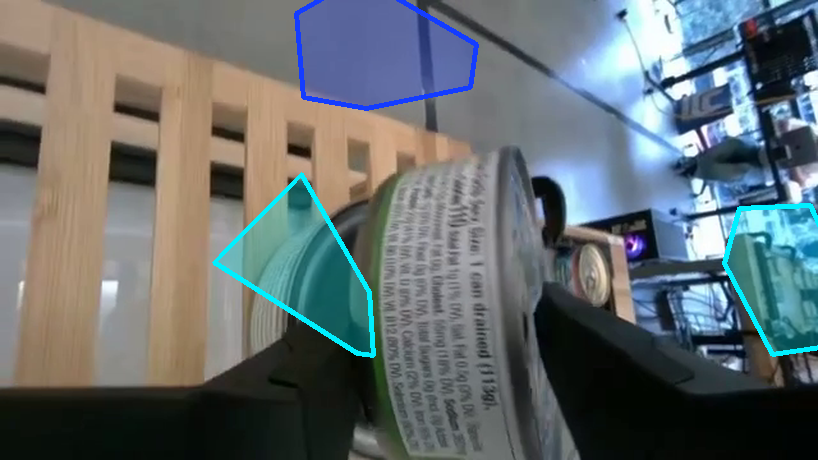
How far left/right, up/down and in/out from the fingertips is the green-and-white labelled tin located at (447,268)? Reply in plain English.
0.003 m to the left, 0.022 m up and 0.023 m back to reach the green-and-white labelled tin located at (447,268).
